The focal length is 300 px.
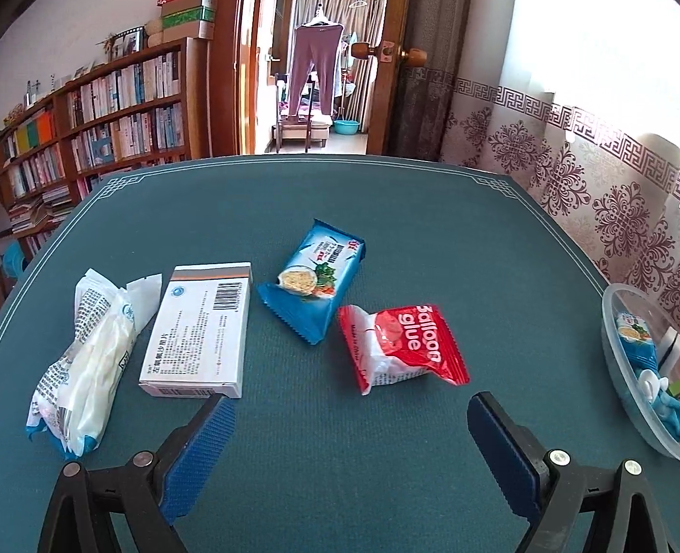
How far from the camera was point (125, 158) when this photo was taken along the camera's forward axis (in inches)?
42.87

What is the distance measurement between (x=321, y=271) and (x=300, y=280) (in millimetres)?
18

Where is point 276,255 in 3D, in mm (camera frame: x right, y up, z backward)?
(-56, 19, -259)

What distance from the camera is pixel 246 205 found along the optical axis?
32.2 centimetres

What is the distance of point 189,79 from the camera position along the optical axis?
92.1cm

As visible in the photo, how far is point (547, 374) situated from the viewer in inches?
7.14

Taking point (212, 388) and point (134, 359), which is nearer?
point (212, 388)

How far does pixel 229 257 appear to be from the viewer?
253 mm

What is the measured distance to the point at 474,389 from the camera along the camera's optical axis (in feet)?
0.566

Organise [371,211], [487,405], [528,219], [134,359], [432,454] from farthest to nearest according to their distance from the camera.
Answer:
[528,219]
[371,211]
[134,359]
[432,454]
[487,405]

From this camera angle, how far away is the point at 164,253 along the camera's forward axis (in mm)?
253

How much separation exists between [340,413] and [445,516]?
0.281 feet

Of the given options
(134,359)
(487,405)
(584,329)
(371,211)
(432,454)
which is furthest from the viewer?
(371,211)

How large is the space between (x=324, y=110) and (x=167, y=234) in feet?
8.466

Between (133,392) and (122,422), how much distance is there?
2.2cm

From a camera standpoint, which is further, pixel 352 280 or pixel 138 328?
pixel 352 280

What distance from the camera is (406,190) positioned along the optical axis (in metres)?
0.383

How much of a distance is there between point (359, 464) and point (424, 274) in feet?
0.555

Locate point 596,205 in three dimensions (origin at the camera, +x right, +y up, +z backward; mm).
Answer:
(424, 136, -353)

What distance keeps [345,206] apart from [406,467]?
0.271 metres

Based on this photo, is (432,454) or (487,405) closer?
(487,405)

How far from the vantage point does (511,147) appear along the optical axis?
587 millimetres

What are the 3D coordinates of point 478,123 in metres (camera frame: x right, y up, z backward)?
(0.387, 0.455, -0.713)
